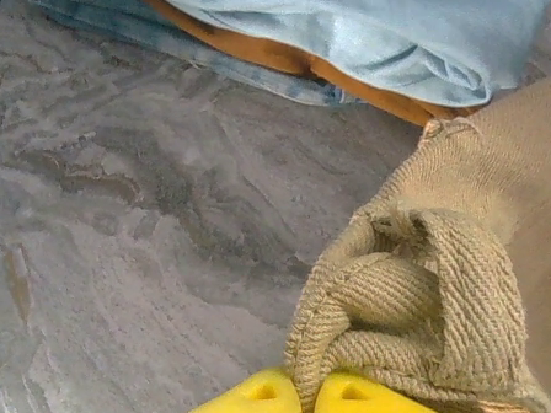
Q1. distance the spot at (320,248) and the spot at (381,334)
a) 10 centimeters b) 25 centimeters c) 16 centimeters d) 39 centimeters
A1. b

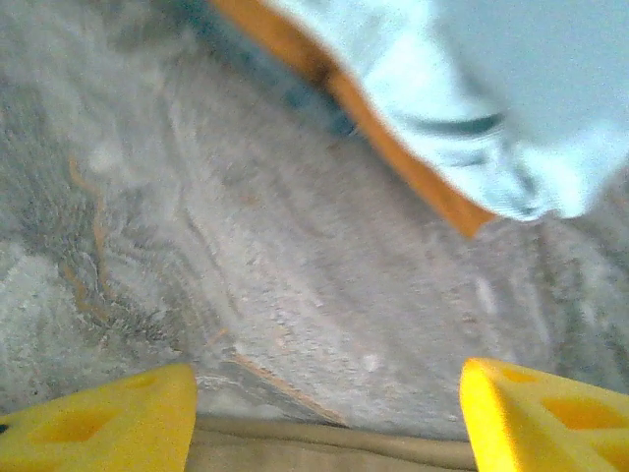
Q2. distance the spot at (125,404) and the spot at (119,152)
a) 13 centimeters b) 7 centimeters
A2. a

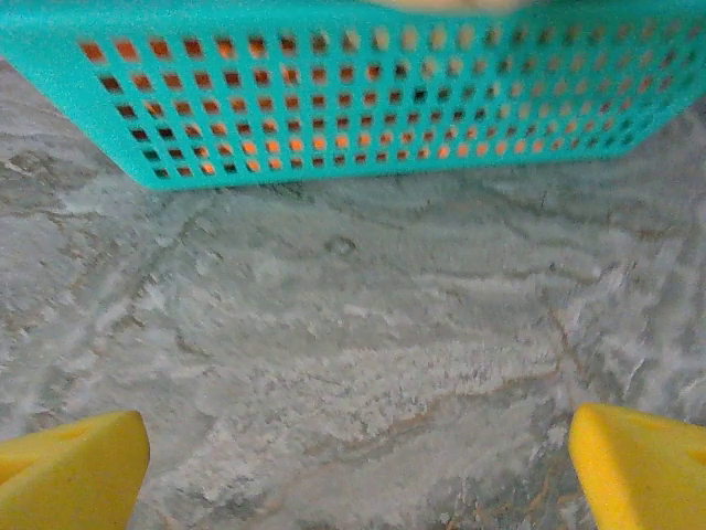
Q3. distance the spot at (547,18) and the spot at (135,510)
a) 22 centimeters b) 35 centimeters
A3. a

